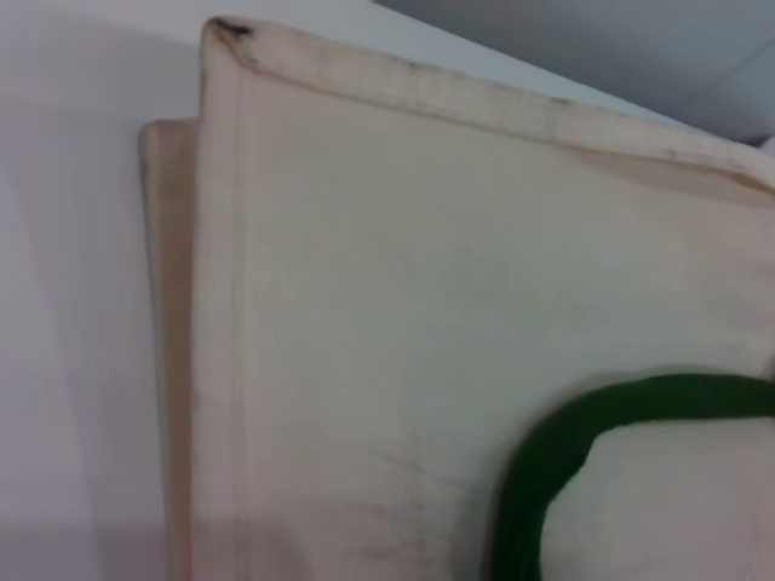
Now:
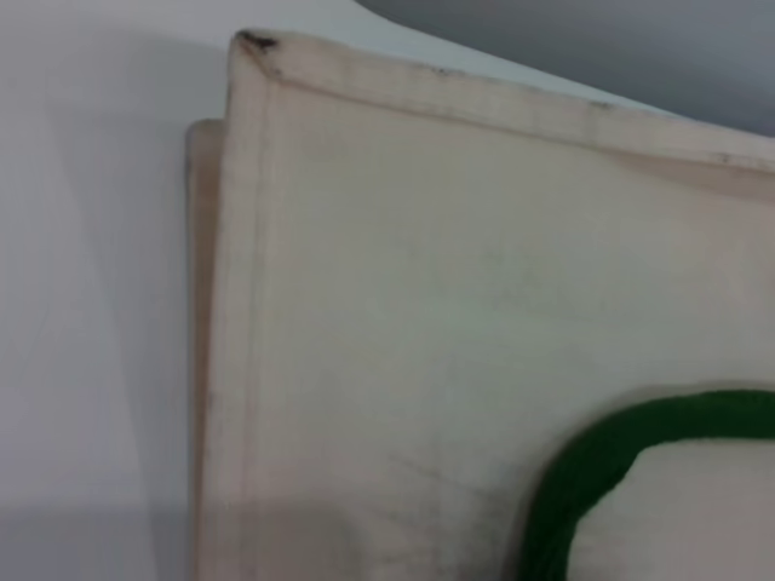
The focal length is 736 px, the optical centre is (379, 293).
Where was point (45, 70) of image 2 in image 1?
out of view
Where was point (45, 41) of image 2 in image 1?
out of view
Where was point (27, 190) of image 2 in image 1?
out of view
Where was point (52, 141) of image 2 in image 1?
out of view
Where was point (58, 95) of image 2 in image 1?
out of view
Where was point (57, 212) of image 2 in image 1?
out of view
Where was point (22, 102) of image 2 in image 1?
out of view
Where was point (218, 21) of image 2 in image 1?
out of view
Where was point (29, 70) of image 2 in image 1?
out of view
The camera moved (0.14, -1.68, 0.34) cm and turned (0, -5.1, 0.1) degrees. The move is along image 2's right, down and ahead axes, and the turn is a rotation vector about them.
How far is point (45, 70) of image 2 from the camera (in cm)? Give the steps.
Same point in image 1: out of view, so can't triangulate
Depth by eye ≈ 27.1 cm
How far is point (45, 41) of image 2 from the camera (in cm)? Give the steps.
Same point in image 1: out of view, so can't triangulate
Depth by eye ≈ 27.4 cm
